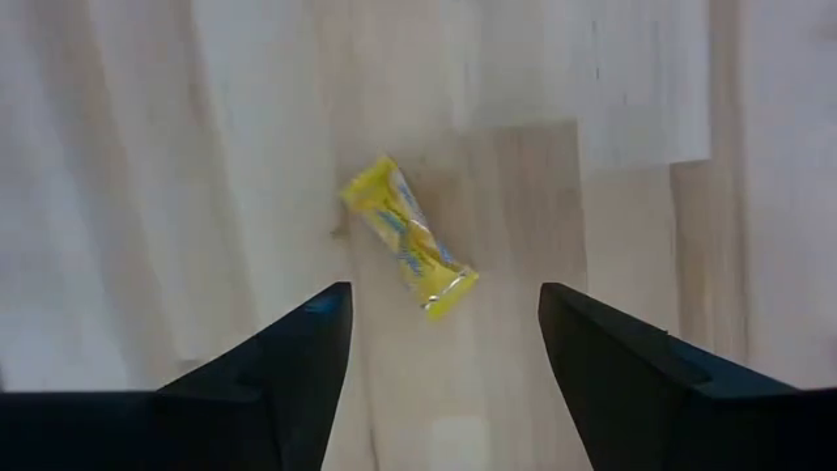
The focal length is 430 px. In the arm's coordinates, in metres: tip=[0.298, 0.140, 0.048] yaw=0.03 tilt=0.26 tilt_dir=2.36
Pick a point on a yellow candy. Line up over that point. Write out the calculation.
Yellow candy: pixel (408, 241)
Where the gripper would land: (471, 264)
Offset right in the image ≈ -0.022 m
Offset up in the image ≈ 0.010 m
Image right, in the arm's axes = (cos(yaw), sin(yaw)) = (cos(0.03), sin(0.03)) = (1.000, 0.030)
Image up, in the arm's axes = (-sin(yaw), cos(yaw)) = (-0.030, 1.000)
Move = offset right × image right + offset up × image up = -0.022 × (1.000, 0.030) + 0.010 × (-0.030, 1.000) = (-0.022, 0.009) m
Target = tip + move = (0.298, 0.140) + (-0.022, 0.009) = (0.276, 0.149) m
Distance to move = √((-0.022)² + 0.009²) = 0.024 m
Lined up already (within 0.02 m)? 0.024 ≥ 0.02, so no
